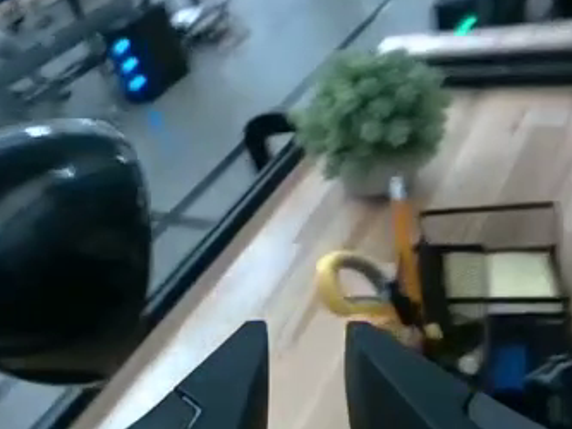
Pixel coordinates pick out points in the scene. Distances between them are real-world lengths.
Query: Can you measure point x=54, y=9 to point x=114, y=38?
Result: Just about 27.4 inches.
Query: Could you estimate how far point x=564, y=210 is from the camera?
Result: 19.6 inches.
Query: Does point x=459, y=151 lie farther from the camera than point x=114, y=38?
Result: nope
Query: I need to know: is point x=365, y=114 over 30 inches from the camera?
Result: nope
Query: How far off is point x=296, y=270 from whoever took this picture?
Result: Looks like 20.9 inches.
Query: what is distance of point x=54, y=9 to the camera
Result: 152.0 inches, roughly.
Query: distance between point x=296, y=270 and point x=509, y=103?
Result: Estimated: 13.3 inches.
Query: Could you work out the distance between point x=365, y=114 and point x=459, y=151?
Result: ~6.4 inches
